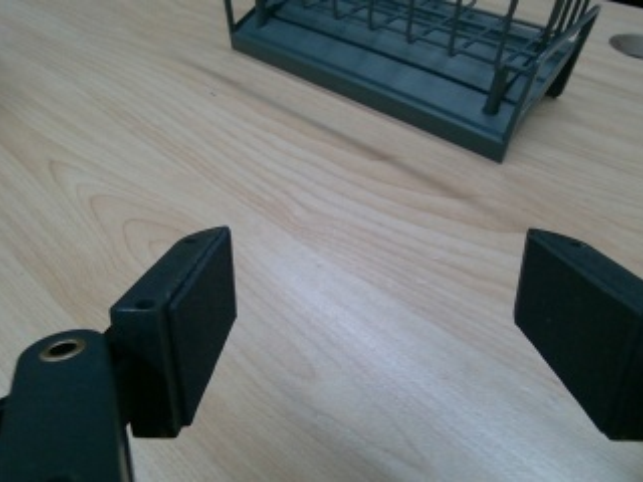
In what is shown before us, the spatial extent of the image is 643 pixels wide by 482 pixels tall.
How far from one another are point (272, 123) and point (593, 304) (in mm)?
231

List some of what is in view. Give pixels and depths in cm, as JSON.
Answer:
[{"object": "basket", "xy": [418, 61], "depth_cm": 27.3}]

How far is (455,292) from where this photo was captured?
0.19 meters

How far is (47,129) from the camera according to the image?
27.6cm

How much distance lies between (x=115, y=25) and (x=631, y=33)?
1.450 ft

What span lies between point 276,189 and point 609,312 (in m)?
0.18

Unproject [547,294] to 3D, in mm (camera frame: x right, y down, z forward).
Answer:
(47, 11, 88)

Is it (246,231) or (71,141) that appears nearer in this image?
(246,231)

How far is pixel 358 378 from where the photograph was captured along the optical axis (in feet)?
0.53

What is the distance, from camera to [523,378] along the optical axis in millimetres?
159

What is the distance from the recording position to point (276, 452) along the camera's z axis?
0.14 metres

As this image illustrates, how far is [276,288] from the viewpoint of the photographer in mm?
189

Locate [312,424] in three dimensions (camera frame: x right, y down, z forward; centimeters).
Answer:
(-0.3, 6.3, 15.0)

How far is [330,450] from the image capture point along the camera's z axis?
0.14 m

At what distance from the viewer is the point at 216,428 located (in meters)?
0.15

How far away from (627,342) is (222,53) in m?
0.34

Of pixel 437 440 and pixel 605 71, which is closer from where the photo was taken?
pixel 437 440

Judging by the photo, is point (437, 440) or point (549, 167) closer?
point (437, 440)
